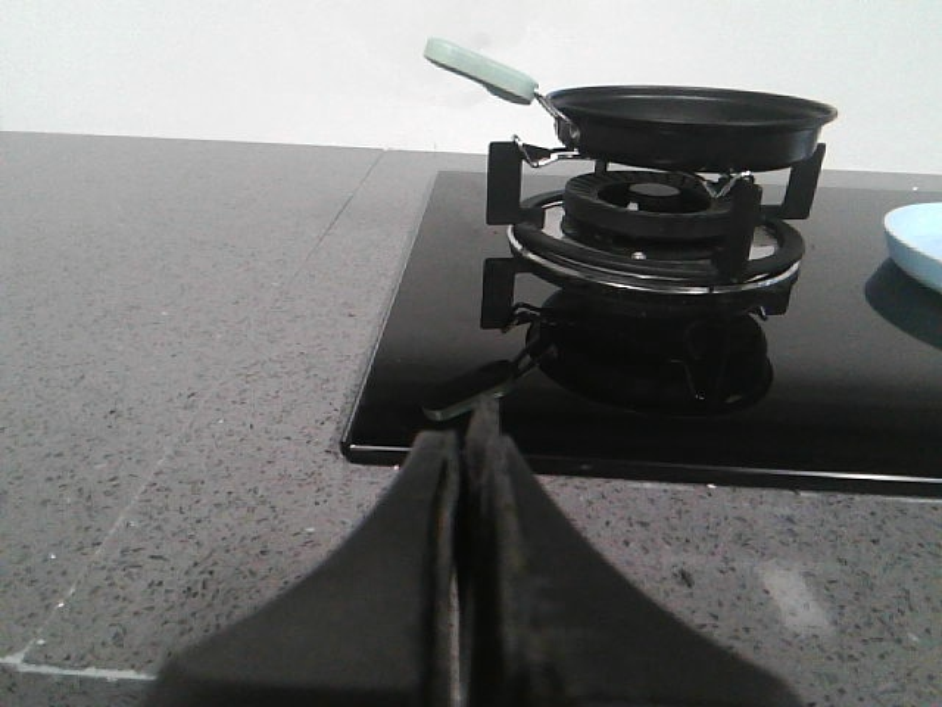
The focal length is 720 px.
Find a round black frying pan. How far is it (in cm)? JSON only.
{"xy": [711, 143], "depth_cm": 35.7}
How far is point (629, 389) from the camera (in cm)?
29.5
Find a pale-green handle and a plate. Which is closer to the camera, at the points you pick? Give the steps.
Pale-green handle: at (505, 81), depth ~ 38.4 cm
Plate: at (917, 227), depth ~ 46.1 cm
Depths: 38.4 < 46.1
Closer to the camera: pale-green handle
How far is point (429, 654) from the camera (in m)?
0.061
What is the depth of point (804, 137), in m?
0.377
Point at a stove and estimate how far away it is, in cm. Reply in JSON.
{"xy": [658, 332], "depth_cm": 34.6}
